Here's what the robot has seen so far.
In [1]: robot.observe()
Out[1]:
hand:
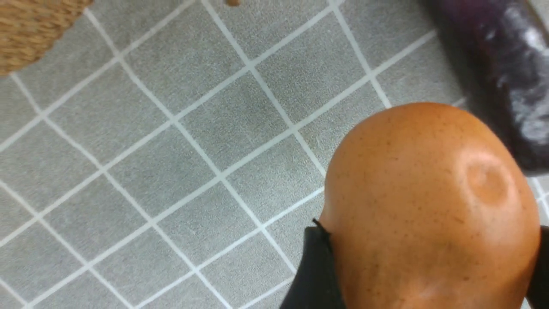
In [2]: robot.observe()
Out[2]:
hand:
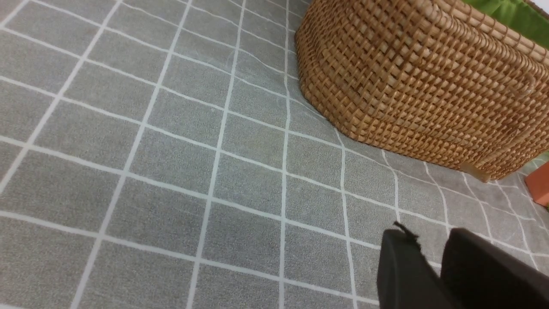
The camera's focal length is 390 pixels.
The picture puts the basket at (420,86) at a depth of 30.0 cm.
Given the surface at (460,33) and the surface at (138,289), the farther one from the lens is the surface at (460,33).
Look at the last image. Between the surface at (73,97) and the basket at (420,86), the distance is 24.3 cm.
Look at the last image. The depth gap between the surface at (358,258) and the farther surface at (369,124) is 6.8 cm.
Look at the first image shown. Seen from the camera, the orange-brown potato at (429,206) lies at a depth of 8.5 cm.
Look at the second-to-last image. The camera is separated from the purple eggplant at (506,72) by 17.6 cm.
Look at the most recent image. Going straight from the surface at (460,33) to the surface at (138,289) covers 25.6 cm.
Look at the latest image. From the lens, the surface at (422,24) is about 26.7 cm away.
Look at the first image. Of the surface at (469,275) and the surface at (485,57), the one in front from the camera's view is the surface at (469,275).
